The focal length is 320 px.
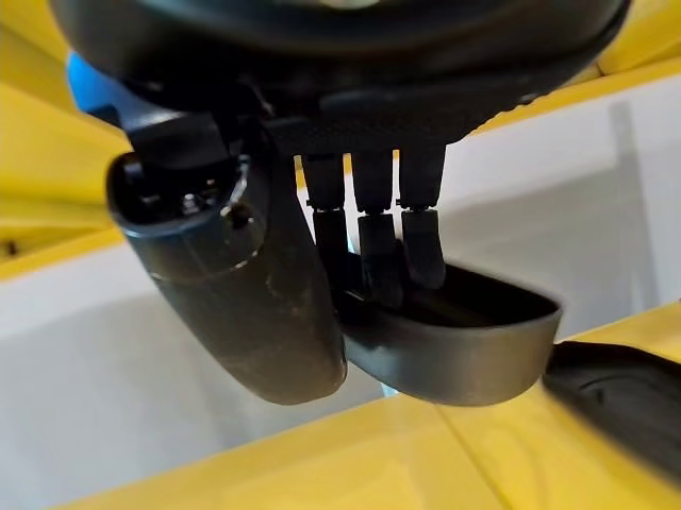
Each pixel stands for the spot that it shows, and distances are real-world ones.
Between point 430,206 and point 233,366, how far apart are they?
97 millimetres

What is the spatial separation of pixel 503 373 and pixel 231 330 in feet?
0.241

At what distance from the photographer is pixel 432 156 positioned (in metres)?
0.112

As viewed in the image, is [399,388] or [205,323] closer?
[205,323]

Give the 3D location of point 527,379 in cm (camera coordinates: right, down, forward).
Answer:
(5.4, 3.3, 9.4)

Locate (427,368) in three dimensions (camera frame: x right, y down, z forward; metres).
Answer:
(0.025, 0.029, 0.091)

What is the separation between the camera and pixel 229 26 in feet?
0.133

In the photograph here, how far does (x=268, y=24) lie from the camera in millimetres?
41

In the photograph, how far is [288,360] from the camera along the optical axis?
0.072 metres

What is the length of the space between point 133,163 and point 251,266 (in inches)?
1.05

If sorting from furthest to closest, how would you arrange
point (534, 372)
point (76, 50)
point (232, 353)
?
point (534, 372) → point (232, 353) → point (76, 50)

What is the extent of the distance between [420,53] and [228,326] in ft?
0.182

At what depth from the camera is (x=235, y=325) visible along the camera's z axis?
2.43 inches

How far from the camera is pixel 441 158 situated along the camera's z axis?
11.5 centimetres

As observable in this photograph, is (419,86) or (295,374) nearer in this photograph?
(419,86)

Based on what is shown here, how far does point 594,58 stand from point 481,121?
18 mm

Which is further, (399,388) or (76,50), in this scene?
(399,388)

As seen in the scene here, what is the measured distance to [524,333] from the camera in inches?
3.37

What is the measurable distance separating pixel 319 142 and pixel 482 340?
0.064 m

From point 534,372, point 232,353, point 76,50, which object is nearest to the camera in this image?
point 76,50

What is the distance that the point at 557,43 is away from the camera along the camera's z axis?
4.6 centimetres

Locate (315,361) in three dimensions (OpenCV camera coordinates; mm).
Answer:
(-6, 23, 76)

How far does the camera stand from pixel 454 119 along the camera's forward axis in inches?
2.28
